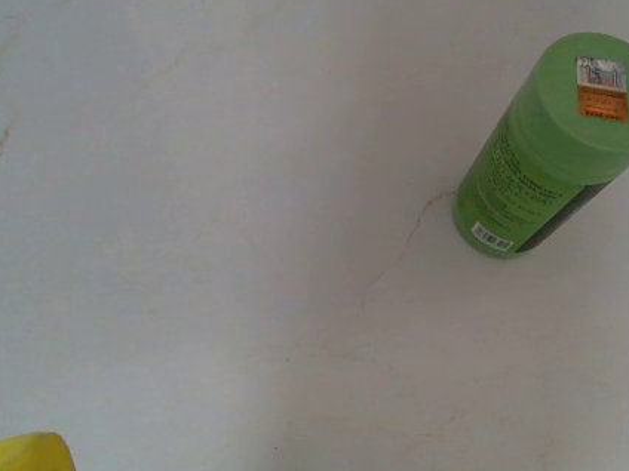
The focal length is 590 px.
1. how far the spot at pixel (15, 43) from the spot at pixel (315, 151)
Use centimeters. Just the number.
17
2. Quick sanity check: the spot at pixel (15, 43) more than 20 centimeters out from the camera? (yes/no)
Yes
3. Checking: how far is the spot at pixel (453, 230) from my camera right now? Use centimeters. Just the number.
29
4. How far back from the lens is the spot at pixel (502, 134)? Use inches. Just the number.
9
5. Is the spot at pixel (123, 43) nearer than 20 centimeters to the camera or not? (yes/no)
No
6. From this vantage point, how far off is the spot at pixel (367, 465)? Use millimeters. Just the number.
243
